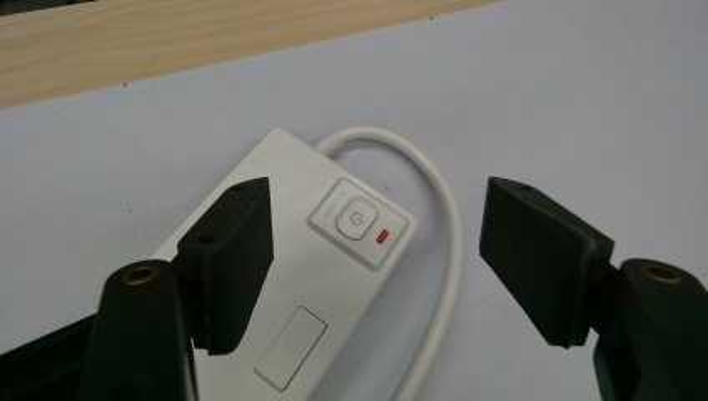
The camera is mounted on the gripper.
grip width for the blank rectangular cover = 13 mm.
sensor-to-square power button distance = 160 mm.
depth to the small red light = 159 mm.
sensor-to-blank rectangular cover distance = 139 mm.
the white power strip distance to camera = 152 mm.
